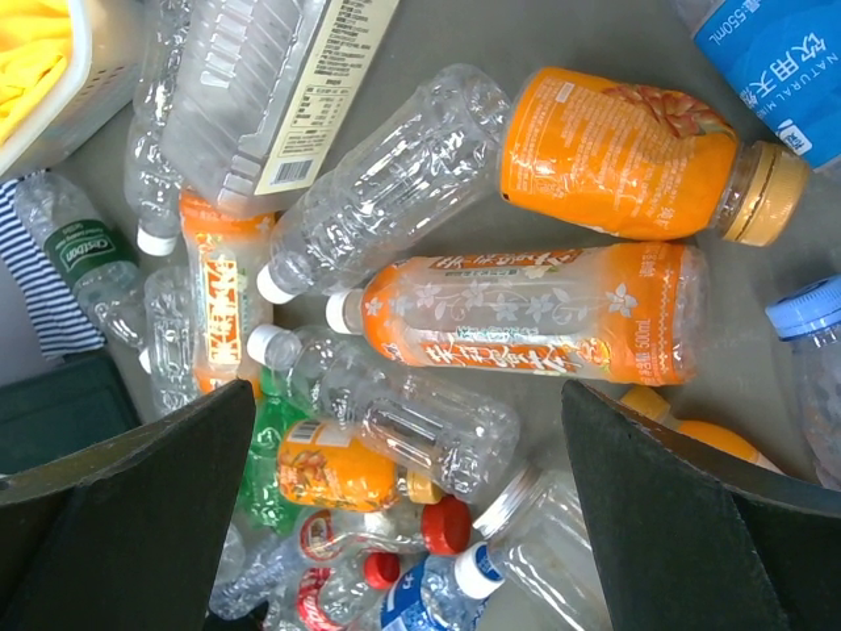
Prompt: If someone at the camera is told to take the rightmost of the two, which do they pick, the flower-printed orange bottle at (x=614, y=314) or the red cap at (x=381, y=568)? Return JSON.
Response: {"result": "the flower-printed orange bottle"}

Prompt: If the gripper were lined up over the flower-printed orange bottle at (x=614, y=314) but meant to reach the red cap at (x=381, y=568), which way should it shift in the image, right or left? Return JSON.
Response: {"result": "left"}

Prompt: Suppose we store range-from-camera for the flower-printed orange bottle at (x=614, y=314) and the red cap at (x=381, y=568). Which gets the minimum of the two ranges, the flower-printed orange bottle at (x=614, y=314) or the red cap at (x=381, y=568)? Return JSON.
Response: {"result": "the flower-printed orange bottle"}

